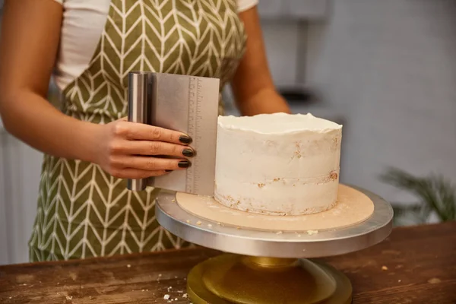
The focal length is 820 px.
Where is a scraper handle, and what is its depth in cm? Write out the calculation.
Location: (137, 112)
Endpoints: (136, 190), (137, 73)
Apparent size = √((137 - 136)² + (190 - 73)²) = 117 px
Real size ≈ 15.4 cm
Distance from the camera = focal length · real size / apparent size = 820 · 15.4 / 117 = 107.9 cm
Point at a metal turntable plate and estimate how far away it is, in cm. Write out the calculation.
Location: (274, 239)
Endpoints: (158, 220), (386, 236)
Apparent size = √((386 - 158)² + (236 - 220)²) = 229 px
Real size ≈ 27.2 cm
Distance from the camera = focal length · real size / apparent size = 820 · 27.2 / 229 = 97.4 cm
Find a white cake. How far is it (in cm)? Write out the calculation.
Location: (277, 163)
Endpoints: (216, 162), (339, 163)
Apparent size = √((339 - 216)² + (163 - 162)²) = 123 px
Real size ≈ 15.9 cm
Distance from the camera = focal length · real size / apparent size = 820 · 15.9 / 123 = 106.0 cm
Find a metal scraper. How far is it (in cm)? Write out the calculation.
Location: (182, 117)
Endpoints: (162, 73), (200, 194)
Apparent size = √((200 - 162)² + (194 - 73)²) = 127 px
Real size ≈ 17.1 cm
Distance from the camera = focal length · real size / apparent size = 820 · 17.1 / 127 = 110.4 cm
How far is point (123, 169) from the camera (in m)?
1.096
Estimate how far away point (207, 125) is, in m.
1.096
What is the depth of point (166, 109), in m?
1.094
